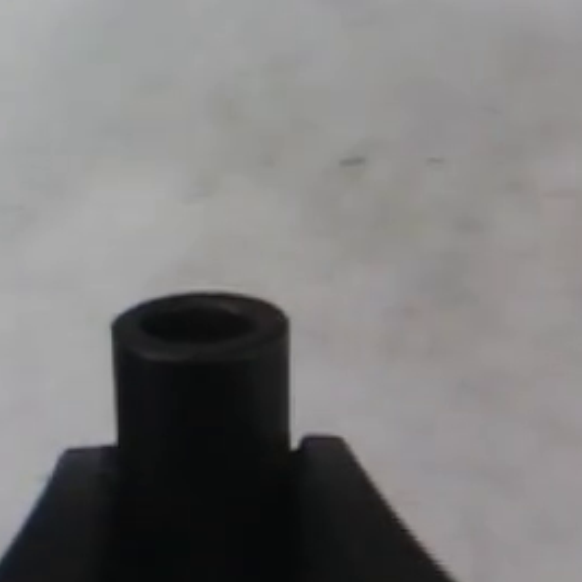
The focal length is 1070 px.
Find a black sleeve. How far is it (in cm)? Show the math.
Pixel: (195, 370)
Endpoints: (117, 481), (289, 481)
Size in pixels = 289 - 117 = 172 px
True size: about 1.8 cm
Depth = focal length * true size / size in pixels = 1070 * 1.8 / 172 = 11.2 cm
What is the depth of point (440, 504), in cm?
30.5
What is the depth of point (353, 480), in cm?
10.6
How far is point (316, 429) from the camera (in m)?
0.335
